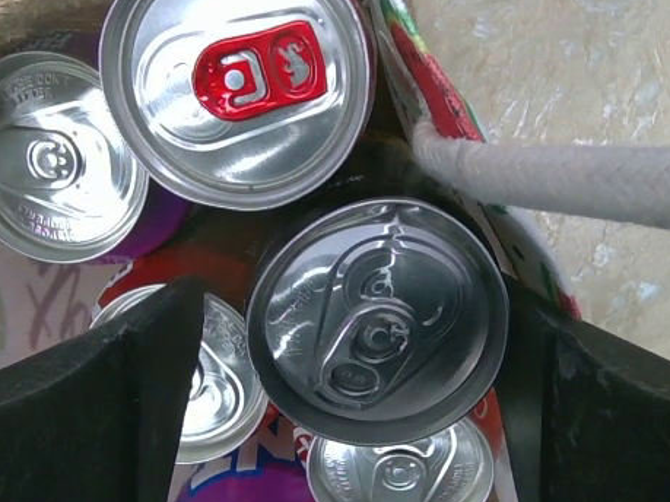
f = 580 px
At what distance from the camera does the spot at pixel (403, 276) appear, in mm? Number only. 112
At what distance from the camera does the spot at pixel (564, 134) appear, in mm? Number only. 243
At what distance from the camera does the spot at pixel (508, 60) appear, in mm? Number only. 235
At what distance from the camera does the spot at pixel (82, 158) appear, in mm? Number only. 139
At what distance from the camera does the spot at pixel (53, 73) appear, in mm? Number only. 135
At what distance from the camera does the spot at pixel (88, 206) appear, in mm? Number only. 145
